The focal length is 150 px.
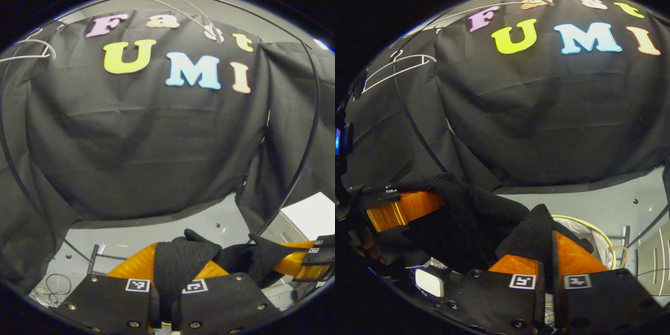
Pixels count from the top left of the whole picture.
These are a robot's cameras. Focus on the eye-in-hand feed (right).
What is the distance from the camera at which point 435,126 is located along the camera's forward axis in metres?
0.931

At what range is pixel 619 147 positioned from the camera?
2.299 ft

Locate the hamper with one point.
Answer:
(595, 237)

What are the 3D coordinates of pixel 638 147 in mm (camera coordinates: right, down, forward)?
(850, -163, 654)

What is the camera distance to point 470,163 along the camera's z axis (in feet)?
3.664

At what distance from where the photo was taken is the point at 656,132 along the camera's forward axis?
521mm

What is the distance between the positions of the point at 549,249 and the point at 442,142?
1048 mm

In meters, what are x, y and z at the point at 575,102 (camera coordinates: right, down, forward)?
(0.350, -0.386, 0.635)

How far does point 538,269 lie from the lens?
7.3cm

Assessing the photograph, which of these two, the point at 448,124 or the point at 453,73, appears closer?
the point at 453,73

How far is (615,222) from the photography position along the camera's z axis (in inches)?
27.26

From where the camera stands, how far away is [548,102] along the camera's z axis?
69.1cm

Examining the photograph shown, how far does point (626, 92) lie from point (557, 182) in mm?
850

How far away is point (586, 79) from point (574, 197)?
2.946 feet

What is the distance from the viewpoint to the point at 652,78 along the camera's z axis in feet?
1.088

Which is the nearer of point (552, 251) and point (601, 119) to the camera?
point (552, 251)

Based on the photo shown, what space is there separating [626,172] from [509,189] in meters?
0.945

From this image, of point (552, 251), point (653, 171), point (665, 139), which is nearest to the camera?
point (552, 251)
